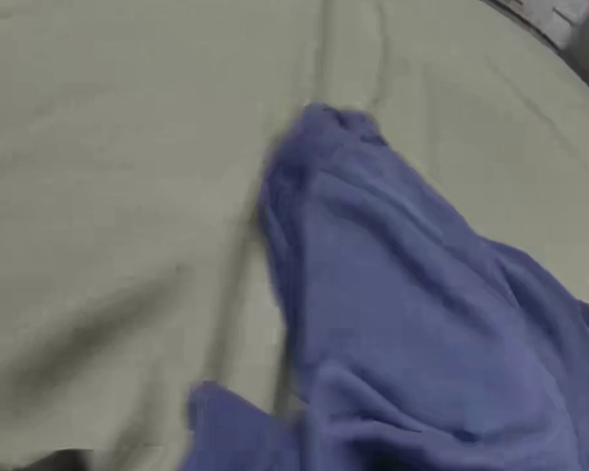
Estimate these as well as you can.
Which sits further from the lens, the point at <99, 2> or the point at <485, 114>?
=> point at <485, 114>
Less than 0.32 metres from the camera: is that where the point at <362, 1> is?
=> no
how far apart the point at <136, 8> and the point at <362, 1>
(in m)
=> 0.284
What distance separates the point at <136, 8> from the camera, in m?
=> 0.266
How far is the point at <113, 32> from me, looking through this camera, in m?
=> 0.241
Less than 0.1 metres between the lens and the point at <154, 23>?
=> no
